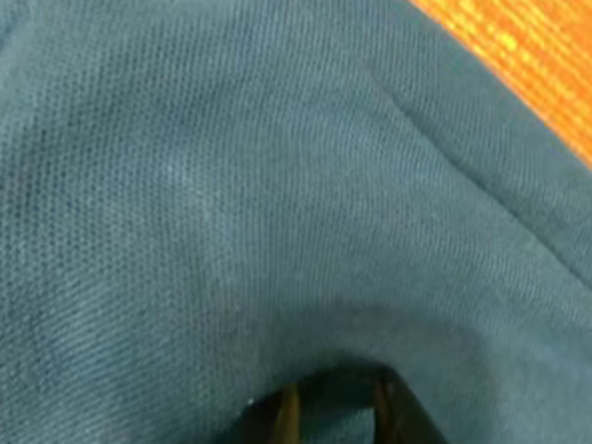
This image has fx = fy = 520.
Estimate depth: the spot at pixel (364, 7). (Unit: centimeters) 11.2
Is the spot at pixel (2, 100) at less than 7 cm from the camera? No.
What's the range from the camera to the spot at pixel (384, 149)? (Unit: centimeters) 11.0
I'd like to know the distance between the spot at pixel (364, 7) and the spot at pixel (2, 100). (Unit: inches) 2.9
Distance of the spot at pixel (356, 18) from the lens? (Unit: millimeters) 111
